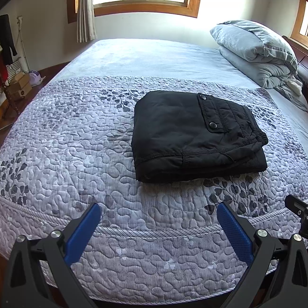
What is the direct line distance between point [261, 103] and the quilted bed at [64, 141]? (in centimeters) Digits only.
85.5
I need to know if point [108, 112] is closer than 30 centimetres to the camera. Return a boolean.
False
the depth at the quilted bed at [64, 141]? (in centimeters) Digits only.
34.2
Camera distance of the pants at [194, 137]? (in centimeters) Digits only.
28.6
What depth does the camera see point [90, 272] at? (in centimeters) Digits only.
18.0
